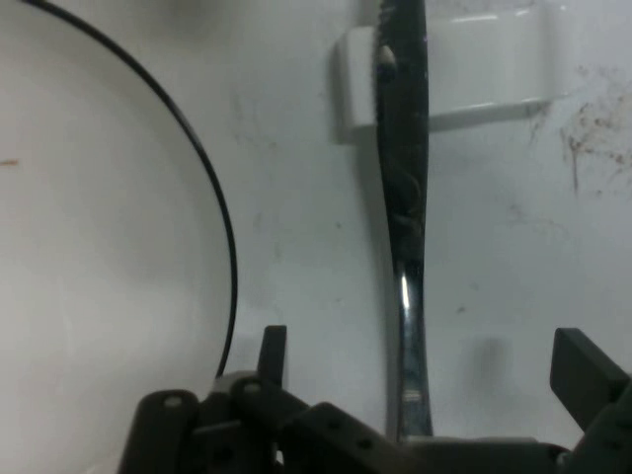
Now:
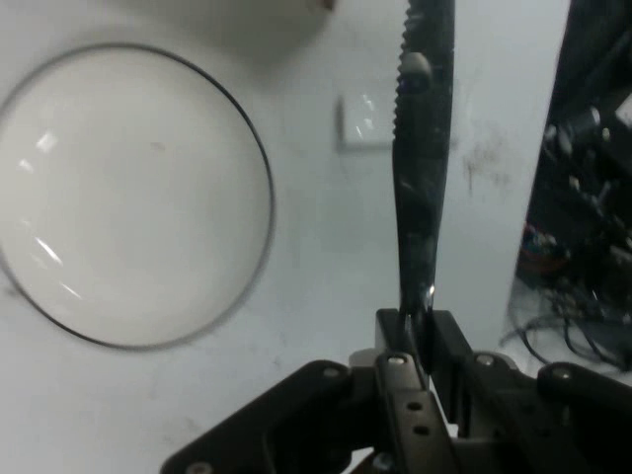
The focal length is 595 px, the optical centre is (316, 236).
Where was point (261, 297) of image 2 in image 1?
hidden
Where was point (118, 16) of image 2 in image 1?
out of view
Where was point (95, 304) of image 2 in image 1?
out of view
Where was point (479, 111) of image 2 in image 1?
[585, 41]
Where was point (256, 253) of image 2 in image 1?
[214, 330]
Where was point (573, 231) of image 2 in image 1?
hidden
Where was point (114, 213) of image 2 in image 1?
out of view
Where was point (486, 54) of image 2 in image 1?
out of view
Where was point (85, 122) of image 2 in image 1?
out of view
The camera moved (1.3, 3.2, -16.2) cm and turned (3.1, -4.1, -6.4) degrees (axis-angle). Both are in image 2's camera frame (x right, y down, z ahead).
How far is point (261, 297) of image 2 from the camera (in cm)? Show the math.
In image 1: hidden, so can't triangulate
Depth by eye ≈ 38.8 cm
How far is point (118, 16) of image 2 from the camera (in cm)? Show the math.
In image 1: out of view, so can't triangulate
Depth by eye ≈ 36.4 cm
